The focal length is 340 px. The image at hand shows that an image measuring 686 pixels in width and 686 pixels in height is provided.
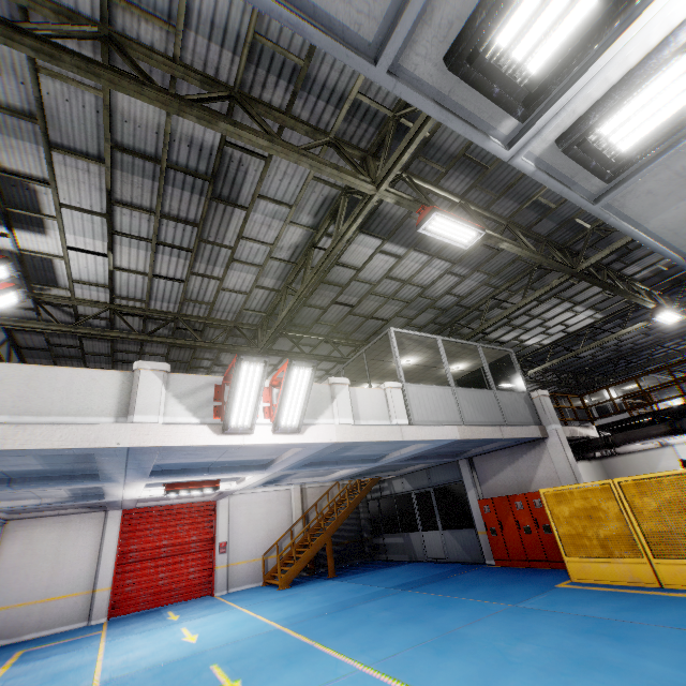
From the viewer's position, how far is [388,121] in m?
6.73

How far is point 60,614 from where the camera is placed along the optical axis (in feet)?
40.7

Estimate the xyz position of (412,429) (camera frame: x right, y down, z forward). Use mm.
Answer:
(1808, 2256, 8969)

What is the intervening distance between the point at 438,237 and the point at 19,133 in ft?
27.3

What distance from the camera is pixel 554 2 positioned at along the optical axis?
152cm

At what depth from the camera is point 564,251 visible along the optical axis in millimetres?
10984

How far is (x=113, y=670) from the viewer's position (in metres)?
7.45

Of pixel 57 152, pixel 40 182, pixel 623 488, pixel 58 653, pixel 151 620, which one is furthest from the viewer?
pixel 151 620

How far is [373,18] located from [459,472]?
51.4 feet

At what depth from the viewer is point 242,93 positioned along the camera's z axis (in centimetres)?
607

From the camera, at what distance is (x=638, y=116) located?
2.06 meters

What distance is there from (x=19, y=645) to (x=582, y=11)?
18.6 m

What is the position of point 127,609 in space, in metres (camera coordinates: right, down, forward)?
(-8.40, 10.36, 13.34)

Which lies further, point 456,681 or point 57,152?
point 57,152

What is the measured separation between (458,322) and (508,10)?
559 inches

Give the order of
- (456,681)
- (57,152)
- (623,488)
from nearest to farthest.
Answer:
(456,681) < (57,152) < (623,488)

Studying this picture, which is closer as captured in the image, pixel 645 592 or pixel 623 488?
pixel 645 592

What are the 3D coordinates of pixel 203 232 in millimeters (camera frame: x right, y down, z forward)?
(-3565, -2828, 8742)

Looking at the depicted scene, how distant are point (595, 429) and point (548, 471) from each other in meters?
3.69

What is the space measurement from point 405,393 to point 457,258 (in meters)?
4.83

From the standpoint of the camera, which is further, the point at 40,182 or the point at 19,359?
the point at 19,359

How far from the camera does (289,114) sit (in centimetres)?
644

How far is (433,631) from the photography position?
6934mm
